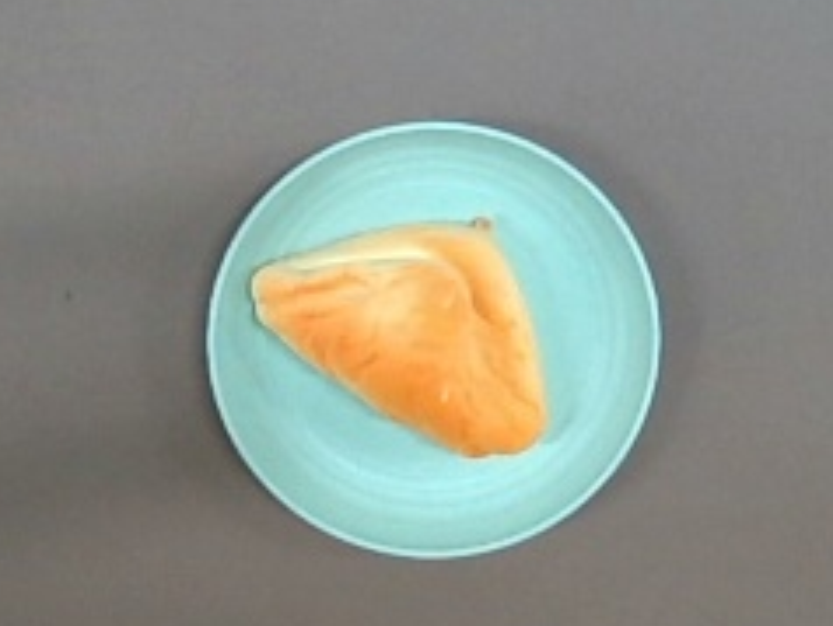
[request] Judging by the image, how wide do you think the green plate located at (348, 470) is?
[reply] Just about 20.0 centimeters.
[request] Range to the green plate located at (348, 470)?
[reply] 61.6 centimeters.
